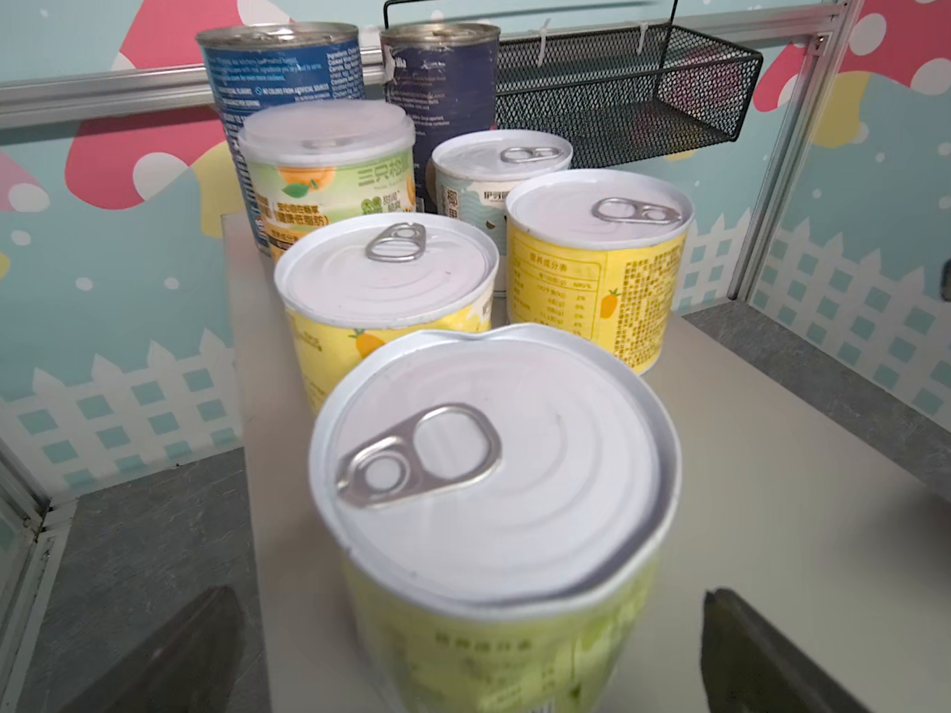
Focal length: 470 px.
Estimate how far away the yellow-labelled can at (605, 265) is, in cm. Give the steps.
True size ≈ 6.8 cm
Edges: (508, 241), (677, 283)
Size in the image = √((677 - 508)² + (283 - 241)²) = 174 px
Distance = focal length · true size / size in the image = 470 · 6.8 / 174 = 18.4 cm
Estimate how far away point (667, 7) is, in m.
0.59
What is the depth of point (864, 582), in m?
0.14
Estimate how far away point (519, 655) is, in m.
0.08
